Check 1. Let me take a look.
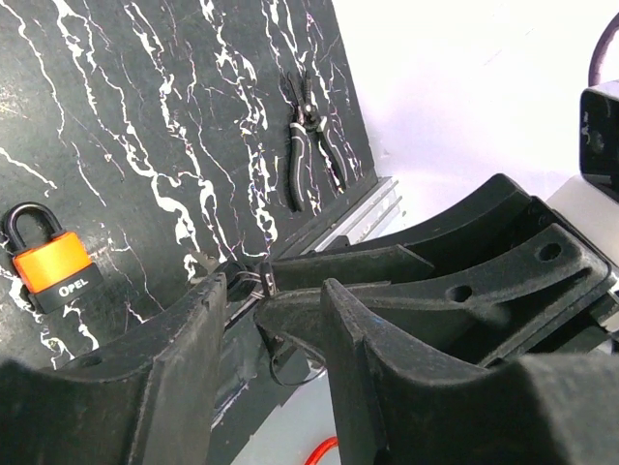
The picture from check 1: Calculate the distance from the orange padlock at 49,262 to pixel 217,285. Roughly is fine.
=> 19 cm
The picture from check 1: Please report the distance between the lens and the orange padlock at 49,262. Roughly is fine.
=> 26 cm
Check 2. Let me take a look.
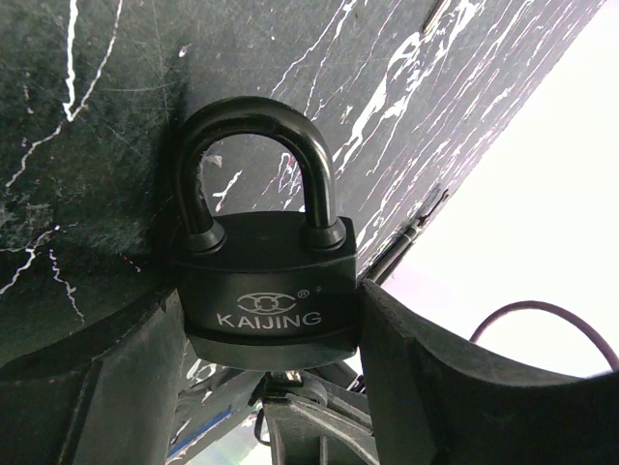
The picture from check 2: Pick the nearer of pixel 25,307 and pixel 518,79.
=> pixel 25,307
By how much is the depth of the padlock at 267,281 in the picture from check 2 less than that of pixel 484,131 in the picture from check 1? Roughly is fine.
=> 49 cm
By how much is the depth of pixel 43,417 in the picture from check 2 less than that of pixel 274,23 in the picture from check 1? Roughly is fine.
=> 43 cm
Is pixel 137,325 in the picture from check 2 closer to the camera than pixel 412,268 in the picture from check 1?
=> yes
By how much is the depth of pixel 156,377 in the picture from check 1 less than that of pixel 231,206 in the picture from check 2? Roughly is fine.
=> 8 cm
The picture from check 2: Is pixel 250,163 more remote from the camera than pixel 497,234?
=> no
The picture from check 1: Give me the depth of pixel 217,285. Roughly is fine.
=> 13 cm
